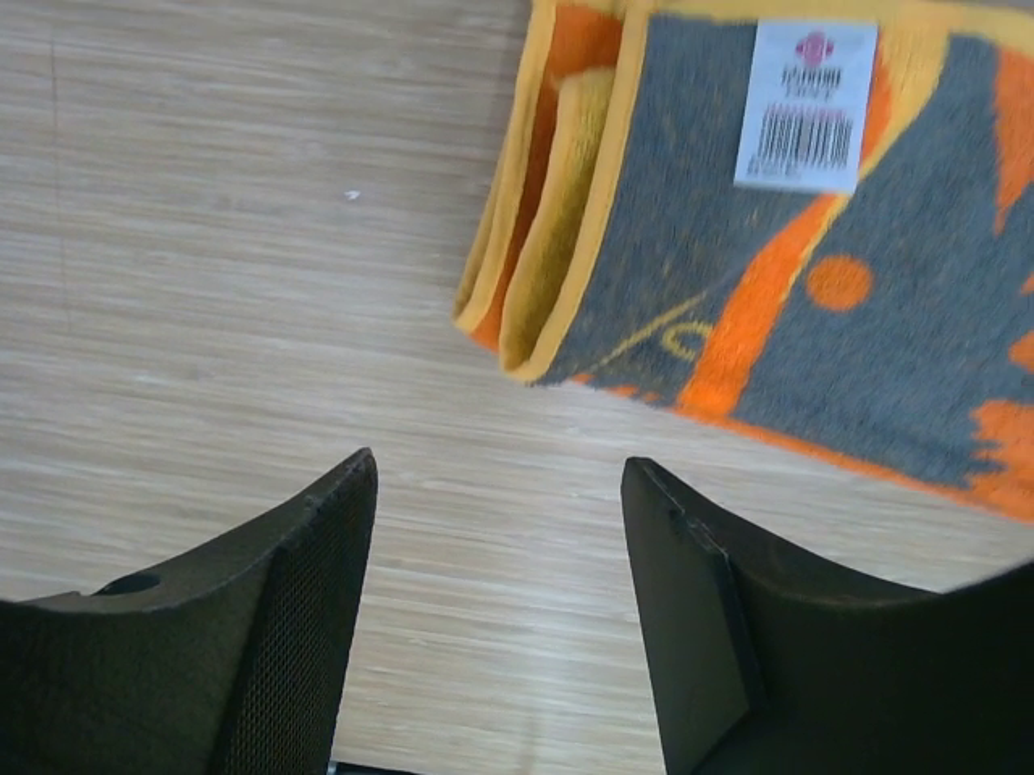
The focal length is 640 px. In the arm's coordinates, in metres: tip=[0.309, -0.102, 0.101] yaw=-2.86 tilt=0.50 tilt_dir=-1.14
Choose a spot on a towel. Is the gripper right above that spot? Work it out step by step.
Towel: pixel (845, 330)
Spot straight below the gripper: (526, 348)
Error right in the image ≈ 0.106 m
Error up in the image ≈ 0.014 m
Image right, in the arm's axes = (cos(yaw), sin(yaw)) = (cos(-2.86), sin(-2.86)) = (-0.961, -0.278)
Image up, in the arm's axes = (-sin(yaw), cos(yaw)) = (0.278, -0.961)
Move = error right × image right + error up × image up = 0.106 × (-0.961, -0.278) + 0.014 × (0.278, -0.961) = (-0.098, -0.043) m
Target = tip + move = (0.309, -0.102) + (-0.098, -0.043) = (0.211, -0.145) m
Length of the move = √((-0.098)² + (-0.043)²) = 0.107 m
Lined up (within 0.02 m)? 0.107 ≥ 0.02, so no
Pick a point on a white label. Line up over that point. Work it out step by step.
White label: pixel (813, 65)
Spot straight below the gripper: (526, 348)
Error right in the image ≈ 0.081 m
Error up in the image ≈ 0.092 m
Image right, in the arm's axes = (cos(yaw), sin(yaw)) = (cos(-2.86), sin(-2.86)) = (-0.961, -0.278)
Image up, in the arm's axes = (-sin(yaw), cos(yaw)) = (0.278, -0.961)
Move = error right × image right + error up × image up = 0.081 × (-0.961, -0.278) + 0.092 × (0.278, -0.961) = (-0.052, -0.111) m
Target = tip + move = (0.309, -0.102) + (-0.052, -0.111) = (0.257, -0.213) m
Length of the move = √((-0.052)² + (-0.111)²) = 0.123 m
Lined up already (within 0.02 m)? 0.123 ≥ 0.02, so no
